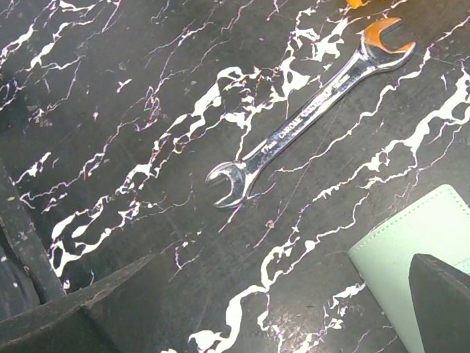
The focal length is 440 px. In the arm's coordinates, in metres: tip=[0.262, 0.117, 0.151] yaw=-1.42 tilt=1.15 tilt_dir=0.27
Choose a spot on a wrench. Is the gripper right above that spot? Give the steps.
Wrench: pixel (372, 60)
Going straight down, the gripper lands at: (343, 290)
Offset right in the image ≈ 0.027 m
Offset up in the image ≈ 0.159 m
Image right, in the arm's axes = (cos(yaw), sin(yaw)) = (cos(-1.42), sin(-1.42)) = (0.150, -0.989)
Image up, in the arm's axes = (-sin(yaw), cos(yaw)) = (0.989, 0.150)
Move = offset right · image right + offset up · image up = 0.027 · (0.150, -0.989) + 0.159 · (0.989, 0.150) = (0.161, -0.003) m
New position = tip + move = (0.262, 0.117) + (0.161, -0.003) = (0.423, 0.114) m
Distance to move = √(0.161² + (-0.003)²) = 0.161 m
Lined up (within 0.02 m)? 0.161 ≥ 0.02, so no
